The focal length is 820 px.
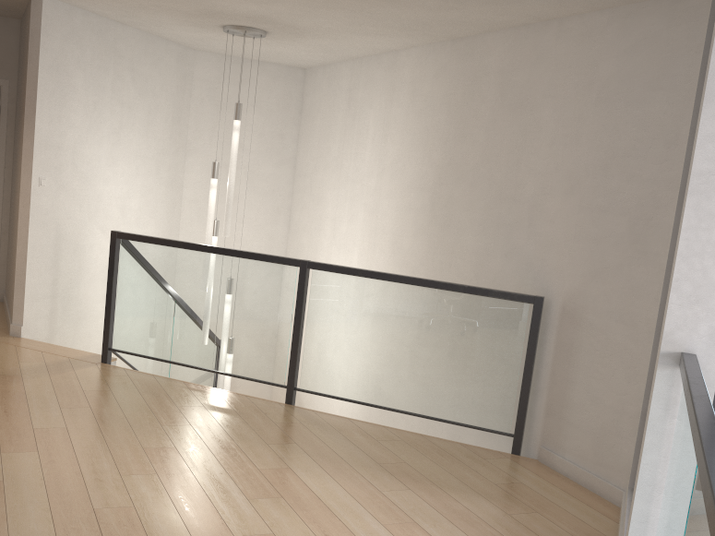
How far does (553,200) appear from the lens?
5.09 meters

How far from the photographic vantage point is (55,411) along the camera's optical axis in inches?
190

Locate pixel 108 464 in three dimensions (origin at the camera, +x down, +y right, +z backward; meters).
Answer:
(1.00, -1.27, -4.11)

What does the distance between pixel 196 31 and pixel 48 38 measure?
134 cm

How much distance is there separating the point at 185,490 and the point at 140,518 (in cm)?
39

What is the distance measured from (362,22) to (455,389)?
108 inches

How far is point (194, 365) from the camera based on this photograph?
586cm

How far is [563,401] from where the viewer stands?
16.0 ft

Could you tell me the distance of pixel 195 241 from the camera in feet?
28.6

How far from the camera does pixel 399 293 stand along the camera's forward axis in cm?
531

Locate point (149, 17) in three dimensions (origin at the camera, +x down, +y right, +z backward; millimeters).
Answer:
(-2069, -1720, -6799)

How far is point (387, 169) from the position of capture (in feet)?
23.2

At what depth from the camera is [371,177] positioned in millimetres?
7357

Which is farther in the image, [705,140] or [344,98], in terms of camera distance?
[344,98]

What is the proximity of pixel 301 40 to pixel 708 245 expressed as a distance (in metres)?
4.88

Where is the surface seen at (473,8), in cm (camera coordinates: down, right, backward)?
(-160, 72, -515)

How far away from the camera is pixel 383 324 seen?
17.6ft

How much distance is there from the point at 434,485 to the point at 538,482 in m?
0.67

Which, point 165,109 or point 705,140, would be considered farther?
point 165,109

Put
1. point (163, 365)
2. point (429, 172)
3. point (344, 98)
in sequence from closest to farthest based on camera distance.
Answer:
point (429, 172), point (163, 365), point (344, 98)

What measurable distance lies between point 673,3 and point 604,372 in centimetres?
199

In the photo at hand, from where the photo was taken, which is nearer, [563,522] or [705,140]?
[705,140]

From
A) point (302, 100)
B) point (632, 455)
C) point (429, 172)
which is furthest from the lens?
point (302, 100)
